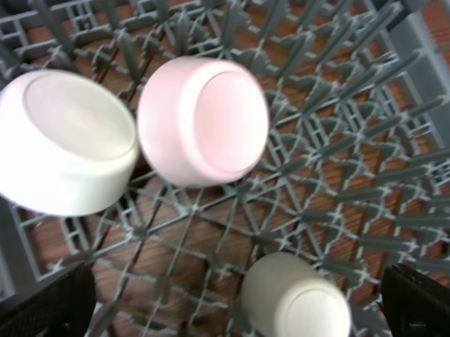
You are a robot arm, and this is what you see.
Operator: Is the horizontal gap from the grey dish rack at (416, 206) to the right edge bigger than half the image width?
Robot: No.
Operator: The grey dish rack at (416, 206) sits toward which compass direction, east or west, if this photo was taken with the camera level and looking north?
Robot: East.
